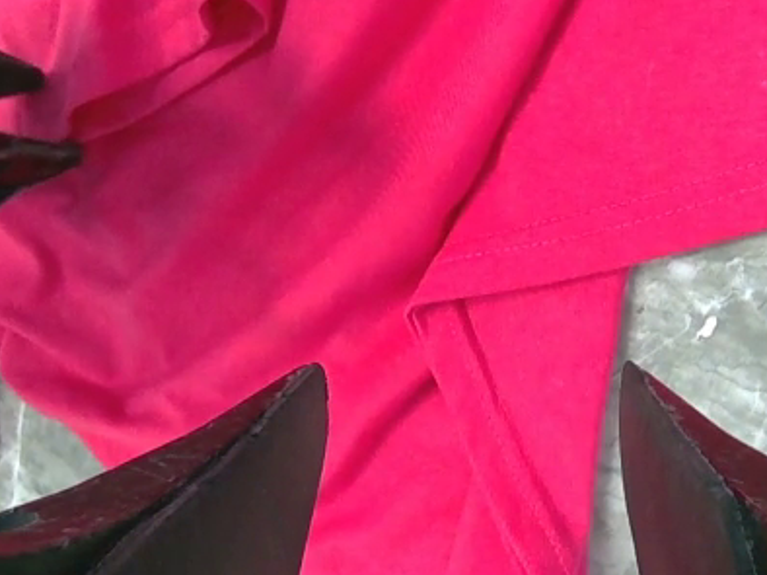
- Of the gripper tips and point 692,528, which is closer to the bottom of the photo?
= point 692,528
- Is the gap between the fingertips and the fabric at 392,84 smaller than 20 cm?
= yes
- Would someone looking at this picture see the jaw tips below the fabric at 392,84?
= yes
